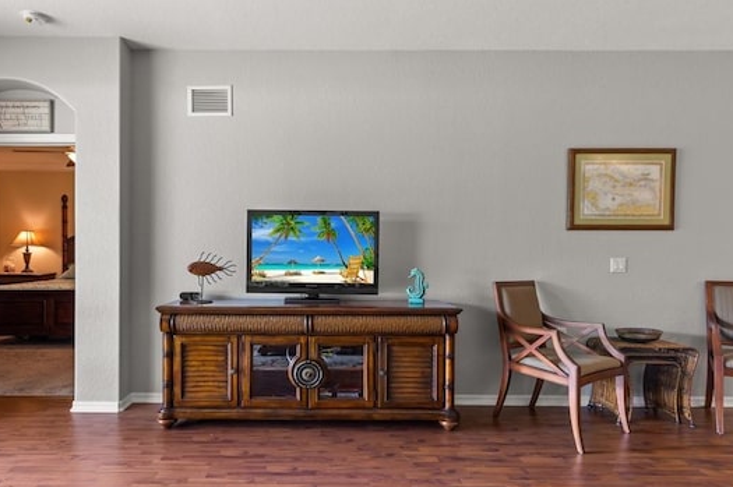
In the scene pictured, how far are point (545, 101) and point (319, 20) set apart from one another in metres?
1.73

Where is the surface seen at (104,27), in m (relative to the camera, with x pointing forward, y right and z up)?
(3.81, -1.75, 1.44)

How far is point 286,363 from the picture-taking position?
11.7ft

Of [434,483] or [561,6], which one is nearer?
[434,483]

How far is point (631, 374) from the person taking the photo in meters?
4.10

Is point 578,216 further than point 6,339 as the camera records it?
No

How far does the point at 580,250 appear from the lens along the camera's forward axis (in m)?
4.12

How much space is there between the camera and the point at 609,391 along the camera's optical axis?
12.4 feet

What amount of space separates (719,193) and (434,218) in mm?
2099

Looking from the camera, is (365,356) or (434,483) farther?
(365,356)

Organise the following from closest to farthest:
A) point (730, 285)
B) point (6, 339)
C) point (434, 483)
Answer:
point (434, 483), point (730, 285), point (6, 339)

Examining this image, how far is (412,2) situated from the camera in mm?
3396

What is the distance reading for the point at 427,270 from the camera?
13.6ft

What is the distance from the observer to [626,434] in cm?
345

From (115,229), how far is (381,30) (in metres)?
2.28

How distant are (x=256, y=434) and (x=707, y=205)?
3.56m

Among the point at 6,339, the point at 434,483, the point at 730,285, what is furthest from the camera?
the point at 6,339

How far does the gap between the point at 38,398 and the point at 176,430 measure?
4.78ft

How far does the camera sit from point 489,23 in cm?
367

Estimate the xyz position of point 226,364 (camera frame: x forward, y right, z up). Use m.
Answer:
(3.54, -0.89, -0.77)

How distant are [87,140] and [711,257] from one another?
4551 mm

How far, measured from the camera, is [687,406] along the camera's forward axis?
364cm

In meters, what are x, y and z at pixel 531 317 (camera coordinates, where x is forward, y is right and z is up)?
(3.89, 1.15, -0.52)
